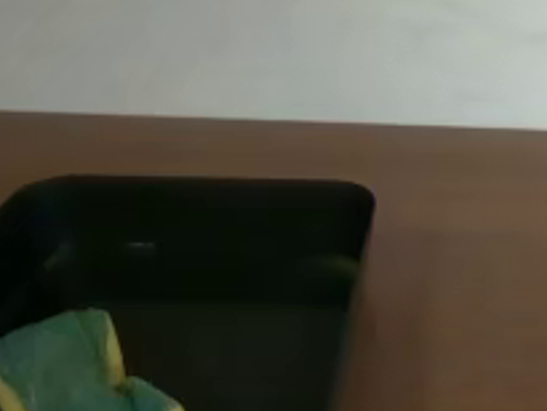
Could you check if the spot at (46, 81) is closer to the camera than 100 cm?
Answer:
Yes
the camera and the spot at (193, 17) more than 110 cm apart?
Answer:
No
Please tell me the depth of the spot at (201, 340) as seen from the camera. Measure in cm.
Answer:
42.2
Work out which of the spot at (430, 193) and the spot at (398, 81) is closer to the camera.
Answer:
spot at (430, 193)
What's the straight distance from the spot at (430, 193) over to the spot at (201, 340) (cm)?
Answer:
18.6
Estimate depth: the spot at (401, 257). Measure in cm.
Answer:
46.8
Please determine how far apart the spot at (46, 81) and the spot at (398, 81) are. Measure in cm.
Answer:
26.9
Depth of the spot at (132, 54) from the viewer (cm)?
Answer:
67.9
